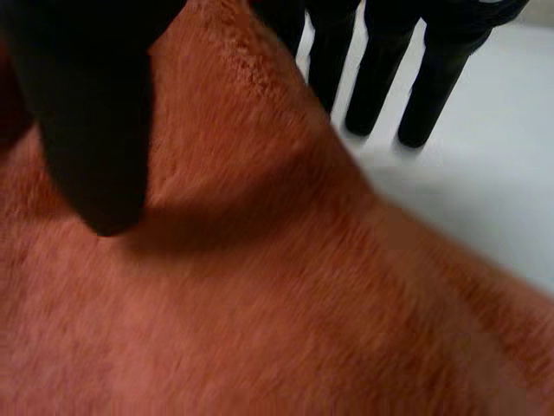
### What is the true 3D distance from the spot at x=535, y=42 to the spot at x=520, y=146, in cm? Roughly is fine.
About 24 centimetres

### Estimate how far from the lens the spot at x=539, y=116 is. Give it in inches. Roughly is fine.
About 13 inches

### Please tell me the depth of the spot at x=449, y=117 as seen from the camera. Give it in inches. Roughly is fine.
About 13 inches

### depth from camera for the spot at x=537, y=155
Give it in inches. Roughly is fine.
About 11 inches

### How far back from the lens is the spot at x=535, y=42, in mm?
About 435 millimetres

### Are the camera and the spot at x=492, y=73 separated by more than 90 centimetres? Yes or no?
No

